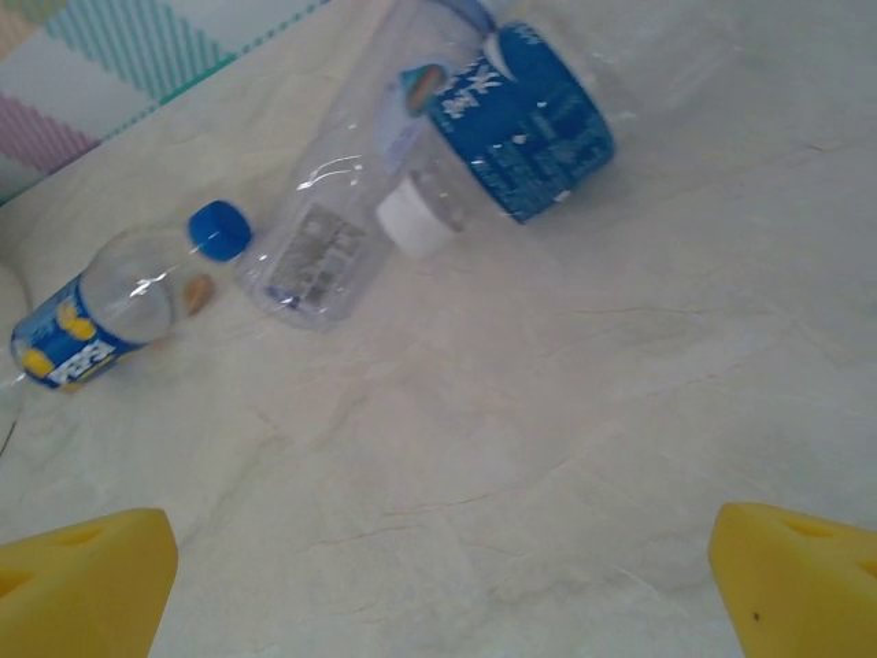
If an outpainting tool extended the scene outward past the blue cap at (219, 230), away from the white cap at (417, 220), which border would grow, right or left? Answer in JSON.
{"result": "left"}
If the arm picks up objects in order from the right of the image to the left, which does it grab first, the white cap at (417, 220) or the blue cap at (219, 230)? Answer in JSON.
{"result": "the white cap"}
